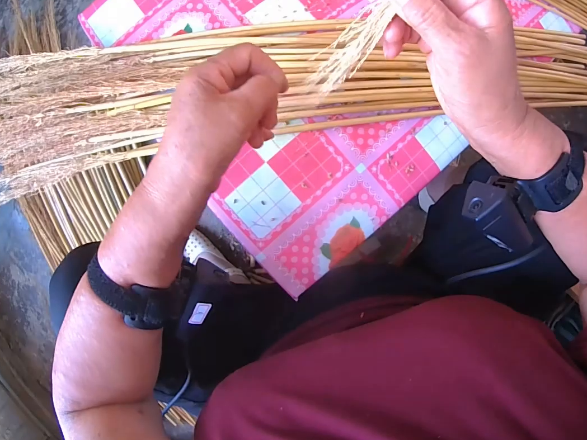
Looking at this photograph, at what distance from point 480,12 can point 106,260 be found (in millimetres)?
279

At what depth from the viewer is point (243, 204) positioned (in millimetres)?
374

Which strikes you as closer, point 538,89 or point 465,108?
point 465,108

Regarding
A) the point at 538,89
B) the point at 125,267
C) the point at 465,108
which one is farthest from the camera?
the point at 538,89

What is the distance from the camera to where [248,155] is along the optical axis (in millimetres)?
368

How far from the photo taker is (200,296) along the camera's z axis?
0.264 meters

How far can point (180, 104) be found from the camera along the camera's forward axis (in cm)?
20.0

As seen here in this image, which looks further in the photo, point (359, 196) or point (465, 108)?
point (359, 196)

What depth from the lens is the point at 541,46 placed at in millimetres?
352

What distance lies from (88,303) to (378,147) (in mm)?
324

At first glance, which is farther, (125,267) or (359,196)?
(359,196)

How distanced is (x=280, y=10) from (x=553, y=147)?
1.045ft

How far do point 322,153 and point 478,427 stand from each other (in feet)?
0.992

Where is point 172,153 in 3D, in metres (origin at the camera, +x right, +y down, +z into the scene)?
(-0.074, -0.038, 0.197)

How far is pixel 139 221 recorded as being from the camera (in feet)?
0.669

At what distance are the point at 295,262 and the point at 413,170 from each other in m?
0.173

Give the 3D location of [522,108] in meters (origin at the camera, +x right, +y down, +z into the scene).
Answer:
(0.140, -0.067, 0.170)

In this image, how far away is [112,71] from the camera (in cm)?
32.1

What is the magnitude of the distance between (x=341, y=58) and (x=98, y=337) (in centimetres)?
25.7

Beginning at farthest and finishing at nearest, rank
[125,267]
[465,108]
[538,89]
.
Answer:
[538,89], [125,267], [465,108]

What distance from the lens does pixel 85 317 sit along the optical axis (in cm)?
21.3

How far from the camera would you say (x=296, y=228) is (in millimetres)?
382

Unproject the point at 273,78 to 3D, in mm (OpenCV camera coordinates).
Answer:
(-16, -98, 224)
